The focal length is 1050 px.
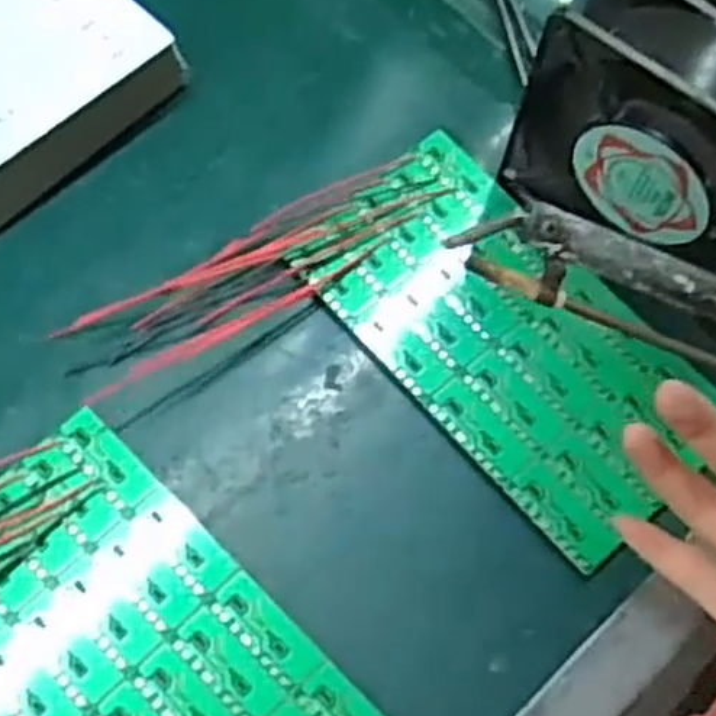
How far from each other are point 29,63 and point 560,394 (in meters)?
0.277

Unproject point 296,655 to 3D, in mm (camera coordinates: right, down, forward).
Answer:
(-24, 114, 404)

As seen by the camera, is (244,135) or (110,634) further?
(244,135)

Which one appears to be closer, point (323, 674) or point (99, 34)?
point (323, 674)

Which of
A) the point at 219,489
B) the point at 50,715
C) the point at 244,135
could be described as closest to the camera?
the point at 50,715

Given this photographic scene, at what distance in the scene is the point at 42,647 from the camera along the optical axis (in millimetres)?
402

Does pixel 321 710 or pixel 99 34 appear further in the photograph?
pixel 99 34

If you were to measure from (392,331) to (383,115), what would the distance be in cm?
11.7

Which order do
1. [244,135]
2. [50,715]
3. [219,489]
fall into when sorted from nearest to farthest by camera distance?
[50,715] → [219,489] → [244,135]

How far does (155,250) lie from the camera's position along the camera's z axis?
0.477 meters

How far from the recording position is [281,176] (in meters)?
0.498

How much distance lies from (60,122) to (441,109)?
18.2 centimetres

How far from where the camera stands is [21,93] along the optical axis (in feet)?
1.499

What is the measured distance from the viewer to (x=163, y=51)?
474mm

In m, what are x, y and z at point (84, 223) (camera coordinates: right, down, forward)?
(-0.125, -0.062, 0.475)

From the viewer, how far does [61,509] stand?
1.381 ft

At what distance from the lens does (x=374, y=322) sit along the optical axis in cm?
46.2

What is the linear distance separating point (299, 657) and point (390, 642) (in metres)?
0.038

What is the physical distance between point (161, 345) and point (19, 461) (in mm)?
77

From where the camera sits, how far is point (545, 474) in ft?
1.439

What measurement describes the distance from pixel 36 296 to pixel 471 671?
244 mm

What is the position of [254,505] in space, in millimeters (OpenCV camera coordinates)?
(-43, 61, 432)

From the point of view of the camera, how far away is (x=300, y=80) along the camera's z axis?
0.515 m
